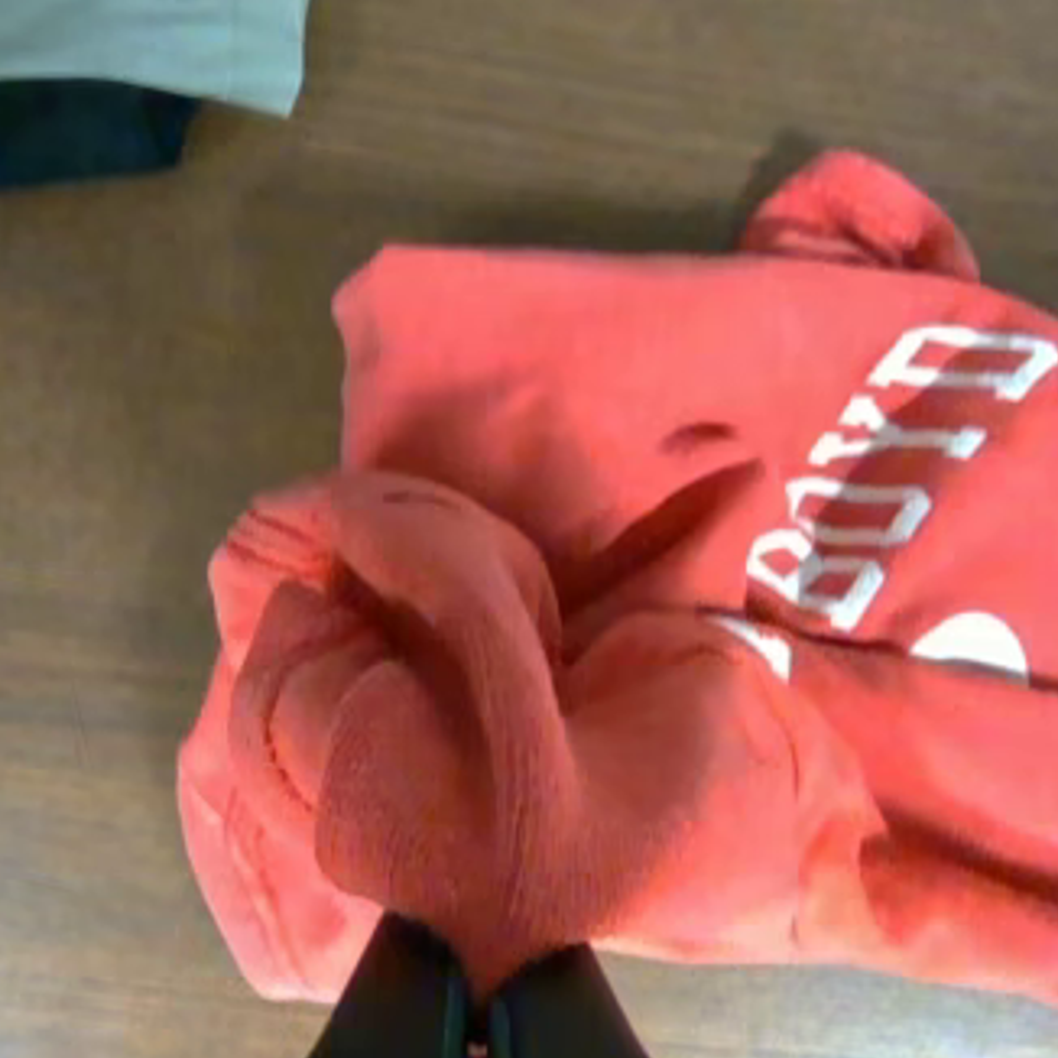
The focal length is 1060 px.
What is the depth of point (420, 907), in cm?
8.0
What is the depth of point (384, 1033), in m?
0.06
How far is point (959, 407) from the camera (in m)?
0.28
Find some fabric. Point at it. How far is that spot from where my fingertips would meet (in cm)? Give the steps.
Where the fingertips would meet: pixel (480, 898), depth ≈ 9.5 cm
Fabric: pixel (793, 640), depth ≈ 27.8 cm
Forward = object depth − fingertip depth = 27.8 − 9.5 = 18.3 cm
Right of the fingertips ≈ 8.1 cm
Down from the fingertips ≈ -0.3 cm
Total distance = √(forward² + right² + down²) = √(18.3² + 8.1² + (-0.3)²) = 20.0 cm
